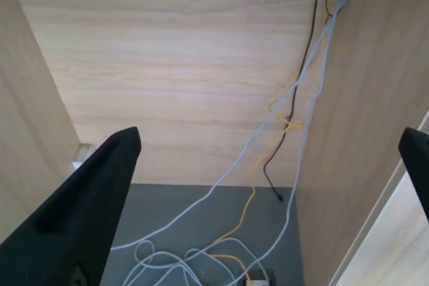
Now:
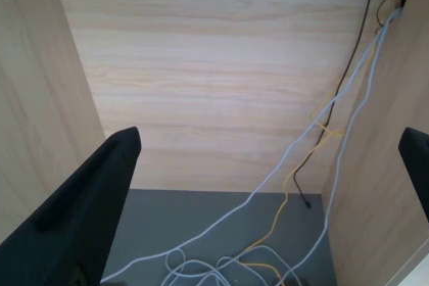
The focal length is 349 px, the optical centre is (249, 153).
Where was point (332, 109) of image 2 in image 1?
[294, 102]
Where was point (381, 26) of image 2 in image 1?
[330, 16]
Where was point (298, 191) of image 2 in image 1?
[269, 184]
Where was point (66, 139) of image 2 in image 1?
[26, 130]
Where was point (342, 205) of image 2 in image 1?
[307, 198]
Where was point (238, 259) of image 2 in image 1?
[206, 251]
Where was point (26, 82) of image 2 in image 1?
out of view
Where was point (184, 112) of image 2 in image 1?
[149, 106]
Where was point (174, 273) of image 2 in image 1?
[141, 264]
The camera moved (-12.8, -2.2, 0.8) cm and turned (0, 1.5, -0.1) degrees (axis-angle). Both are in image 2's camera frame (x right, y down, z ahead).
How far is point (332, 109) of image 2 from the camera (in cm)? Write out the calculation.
In image 1: (294, 102)
Lens distortion: small
Corrected for the turn = (294, 102) rotated by (0, -1.5, 0.1) degrees = (285, 102)
Disparity in x = 285 − 332 = -47 px
Pixels from centre = 285 − 249 = 36 px
Depth = (focal length × move right − pixels from centre × move ahead) / disparity = (349 × (-12.8) − 36 × 0.8) / (-47) = (-4467.2 − 28.8) / (-47) = -4496 / (-47) = 95.7 cm
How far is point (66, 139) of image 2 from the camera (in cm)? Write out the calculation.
In image 1: (26, 130)
Lens distortion: small
Corrected for the turn = (26, 130) rotated by (0, -1.5, 0.1) degrees = (13, 129)
Disparity in x = 13 − 66 = -53 px
Pixels from centre = 13 − 249 = -236 px
Depth = (focal length × move right − pixels from centre × move ahead) / disparity = (349 × (-12.8) − (-236) × 0.8) / (-53) = (-4467.2 − (-188.8)) / (-53) = -4278.4 / (-53) = 80.7 cm
